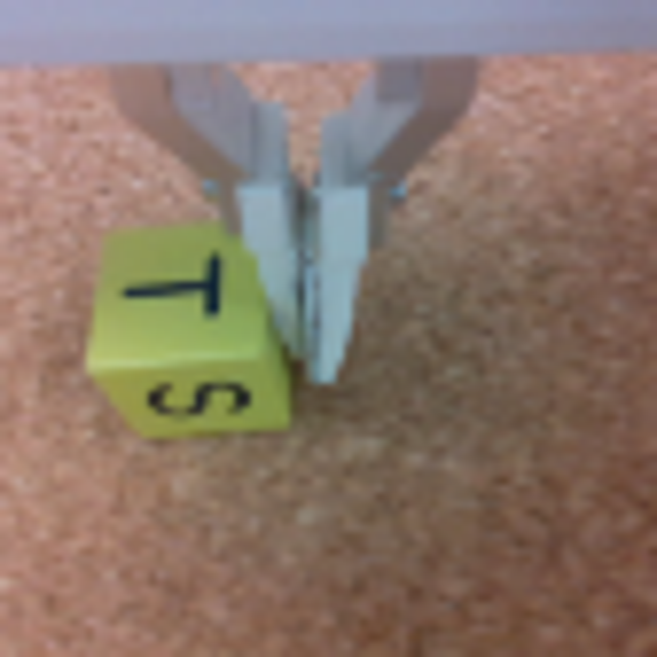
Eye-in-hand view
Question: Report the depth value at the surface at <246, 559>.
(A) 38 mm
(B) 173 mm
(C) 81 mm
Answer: B

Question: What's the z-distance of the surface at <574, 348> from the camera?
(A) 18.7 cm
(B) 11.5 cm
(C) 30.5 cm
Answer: A

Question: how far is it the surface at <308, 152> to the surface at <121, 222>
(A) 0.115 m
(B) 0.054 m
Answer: B

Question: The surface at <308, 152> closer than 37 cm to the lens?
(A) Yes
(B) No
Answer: A

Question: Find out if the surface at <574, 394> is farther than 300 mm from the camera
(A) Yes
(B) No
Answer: B

